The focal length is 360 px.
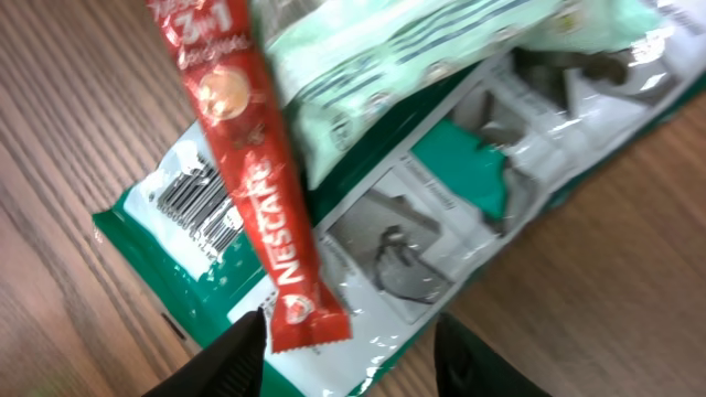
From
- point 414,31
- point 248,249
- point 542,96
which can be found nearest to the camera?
point 414,31

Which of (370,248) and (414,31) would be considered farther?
(370,248)

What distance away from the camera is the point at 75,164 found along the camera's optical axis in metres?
0.18

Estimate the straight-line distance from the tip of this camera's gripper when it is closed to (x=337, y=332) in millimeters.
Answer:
46

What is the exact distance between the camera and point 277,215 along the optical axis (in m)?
0.13

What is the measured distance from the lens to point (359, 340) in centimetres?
14.5

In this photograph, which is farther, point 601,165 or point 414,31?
point 601,165

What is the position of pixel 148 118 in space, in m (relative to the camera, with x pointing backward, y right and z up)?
(-0.170, -0.096, 0.038)

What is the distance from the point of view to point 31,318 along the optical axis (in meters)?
0.19

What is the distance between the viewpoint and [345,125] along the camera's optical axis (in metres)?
0.11

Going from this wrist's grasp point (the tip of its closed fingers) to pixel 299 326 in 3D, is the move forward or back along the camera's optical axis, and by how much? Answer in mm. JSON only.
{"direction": "forward", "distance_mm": 41}

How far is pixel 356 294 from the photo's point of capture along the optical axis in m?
0.14

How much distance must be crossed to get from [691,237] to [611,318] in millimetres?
43

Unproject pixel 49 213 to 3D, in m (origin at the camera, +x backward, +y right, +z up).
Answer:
(-0.183, -0.155, -0.008)

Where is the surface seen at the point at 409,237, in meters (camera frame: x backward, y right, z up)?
(-0.138, 0.023, -0.015)

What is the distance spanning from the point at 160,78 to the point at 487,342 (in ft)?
0.62

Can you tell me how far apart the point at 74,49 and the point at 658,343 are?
0.956 ft

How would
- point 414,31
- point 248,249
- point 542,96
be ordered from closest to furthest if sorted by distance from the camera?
point 414,31
point 542,96
point 248,249

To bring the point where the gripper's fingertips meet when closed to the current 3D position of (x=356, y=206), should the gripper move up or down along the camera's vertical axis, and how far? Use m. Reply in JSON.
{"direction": "up", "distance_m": 0.031}

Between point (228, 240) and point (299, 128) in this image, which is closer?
point (299, 128)

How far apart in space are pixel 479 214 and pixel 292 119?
78 mm

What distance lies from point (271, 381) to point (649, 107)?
180mm

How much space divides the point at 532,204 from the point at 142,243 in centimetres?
16.3

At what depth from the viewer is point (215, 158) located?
0.13 m

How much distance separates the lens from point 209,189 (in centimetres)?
15.3

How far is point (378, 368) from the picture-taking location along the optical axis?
147 mm

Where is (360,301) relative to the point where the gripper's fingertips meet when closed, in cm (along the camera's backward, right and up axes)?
(-4.8, 0.4, -0.6)
